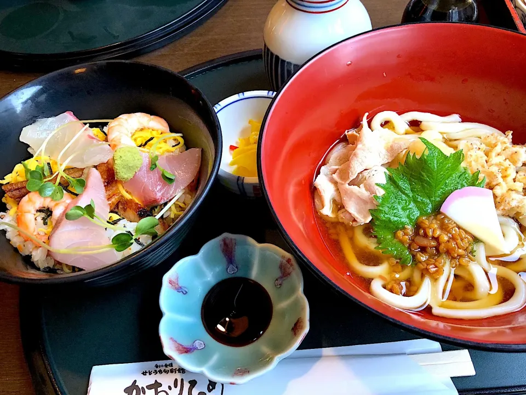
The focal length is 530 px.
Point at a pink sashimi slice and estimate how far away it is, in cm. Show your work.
Pixel: (84, 230)
Edge pixels: (78, 266), (95, 169)
Size in pixels = sqrt((95 - 78)^2 + (266 - 169)^2) = 98 px
True size ≈ 6.1 cm
Depth = focal length * true size / size in pixels = 530 * 6.1 / 98 = 33.0 cm
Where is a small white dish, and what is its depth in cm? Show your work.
Pixel: (238, 129)
Edge pixels: (234, 191), (245, 91)
Size in pixels = sqrt((245 - 234)^2 + (191 - 91)^2) = 101 px
True size ≈ 7.7 cm
Depth = focal length * true size / size in pixels = 530 * 7.7 / 101 = 40.4 cm
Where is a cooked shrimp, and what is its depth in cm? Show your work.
Pixel: (131, 127)
Edge pixels: (108, 135), (164, 119)
Size in pixels = sqrt((164 - 108)^2 + (135 - 119)^2) = 58 px
True size ≈ 4.2 cm
Depth = focal length * true size / size in pixels = 530 * 4.2 / 58 = 38.4 cm
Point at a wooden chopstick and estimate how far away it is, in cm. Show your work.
Pixel: (446, 363)
Edge pixels: (407, 356), (474, 367)
Size in pixels = sqrt((474 - 407)^2 + (367 - 356)^2) = 68 px
True size ≈ 3.7 cm
Depth = focal length * true size / size in pixels = 530 * 3.7 / 68 = 28.8 cm
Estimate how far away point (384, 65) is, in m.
0.35
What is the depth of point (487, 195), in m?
0.31
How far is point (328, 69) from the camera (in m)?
0.34
